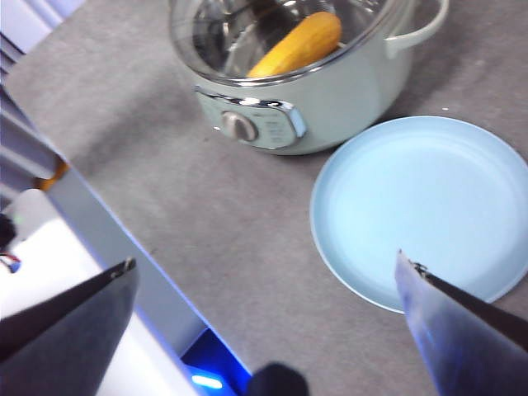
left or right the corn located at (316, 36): Right
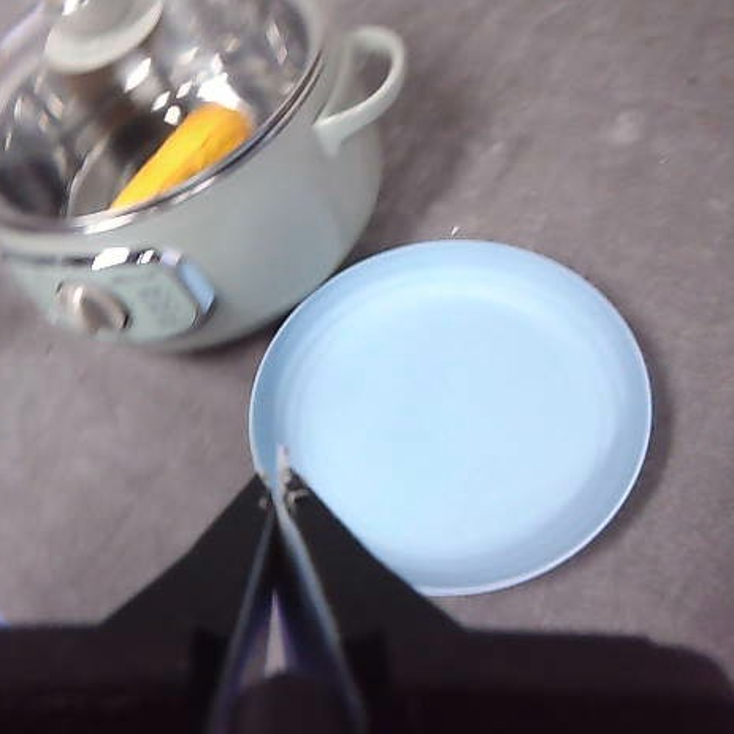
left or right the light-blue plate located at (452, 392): Right
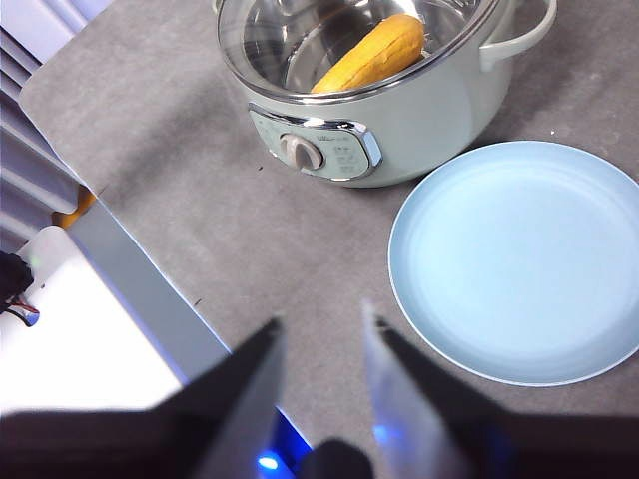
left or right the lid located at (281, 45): Left
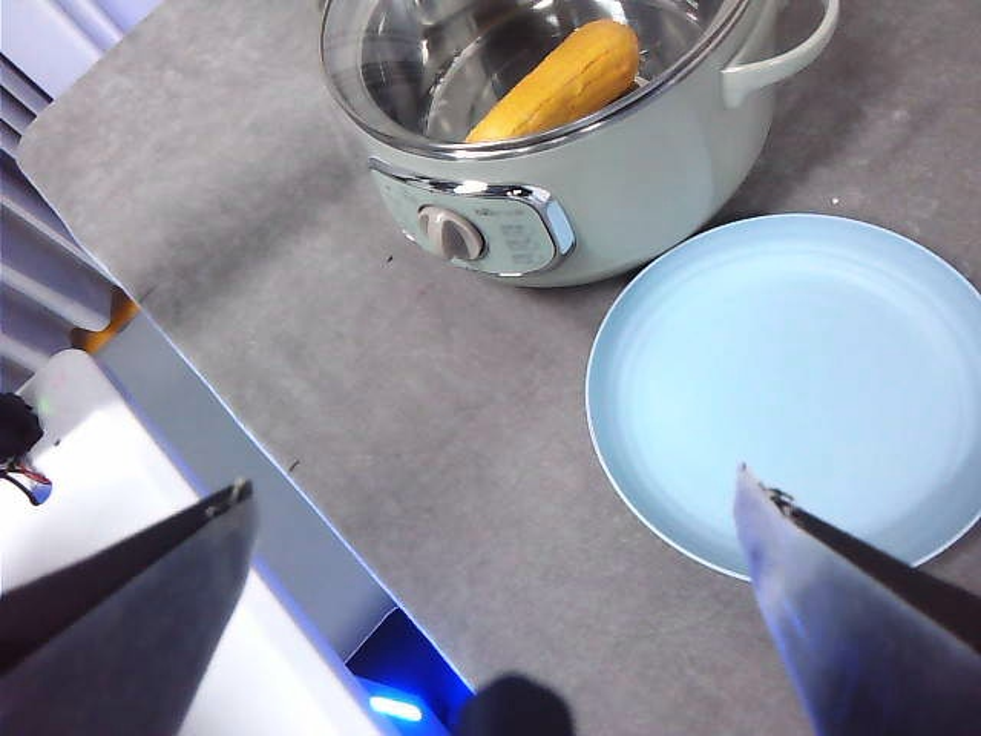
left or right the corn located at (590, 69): Right
